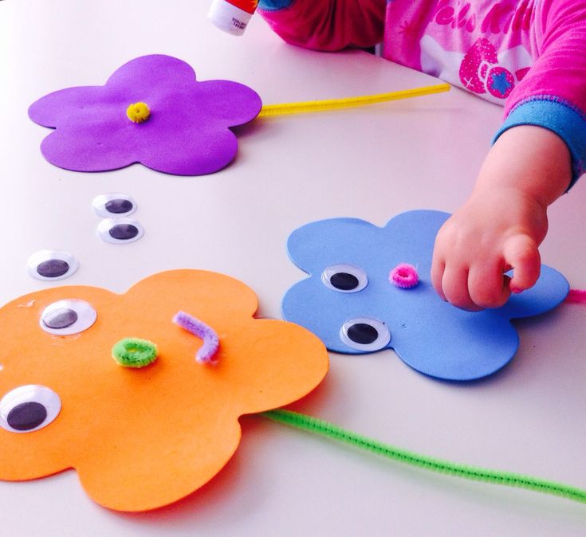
the green pipe cleaner coil at pixel (134, 352) len: 23 mm
